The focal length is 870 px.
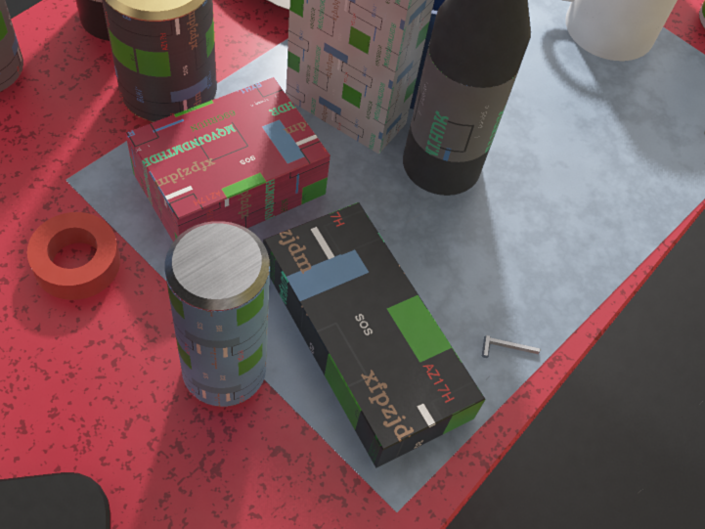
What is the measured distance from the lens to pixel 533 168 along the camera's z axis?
0.662m

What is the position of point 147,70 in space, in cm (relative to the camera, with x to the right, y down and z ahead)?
(-14.2, -13.4, 59.8)

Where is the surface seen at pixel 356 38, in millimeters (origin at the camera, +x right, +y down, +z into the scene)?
(3, -150, 579)

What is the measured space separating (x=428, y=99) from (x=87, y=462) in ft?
1.027

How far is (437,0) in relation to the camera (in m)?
0.652

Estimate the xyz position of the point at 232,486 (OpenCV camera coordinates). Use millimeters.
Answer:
(-71, 132, 515)

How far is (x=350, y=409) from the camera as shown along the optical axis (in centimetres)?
53.0

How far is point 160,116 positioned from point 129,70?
0.147 ft

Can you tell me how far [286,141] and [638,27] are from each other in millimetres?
312

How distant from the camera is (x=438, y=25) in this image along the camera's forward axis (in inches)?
20.96

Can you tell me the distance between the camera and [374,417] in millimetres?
510

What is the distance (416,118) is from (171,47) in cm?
17.3

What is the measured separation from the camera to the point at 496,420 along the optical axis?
21.80 inches

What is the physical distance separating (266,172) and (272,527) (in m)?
0.226

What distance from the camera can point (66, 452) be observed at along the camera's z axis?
516 mm

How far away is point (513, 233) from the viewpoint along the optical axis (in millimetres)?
629

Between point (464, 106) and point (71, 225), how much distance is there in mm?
270

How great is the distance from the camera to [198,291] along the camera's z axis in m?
0.428
